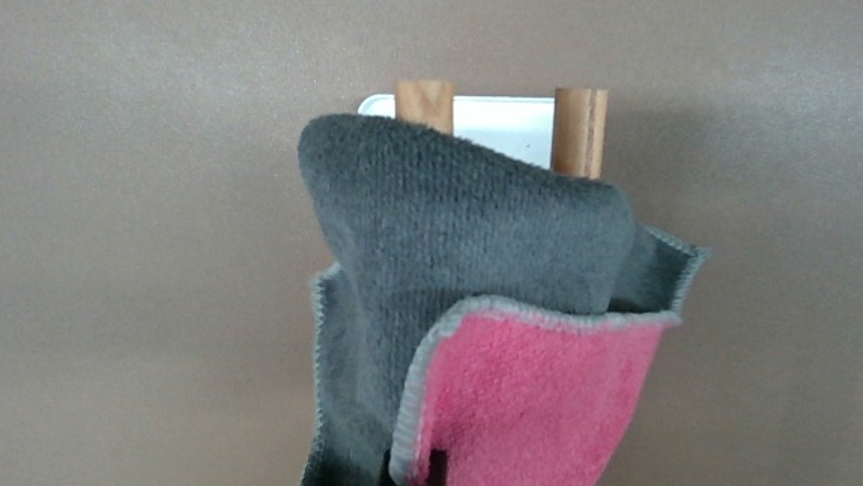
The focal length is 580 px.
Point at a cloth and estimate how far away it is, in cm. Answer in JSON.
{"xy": [477, 295], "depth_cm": 14.5}
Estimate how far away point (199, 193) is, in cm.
27.4
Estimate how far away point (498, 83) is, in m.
0.26
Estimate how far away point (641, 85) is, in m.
0.26
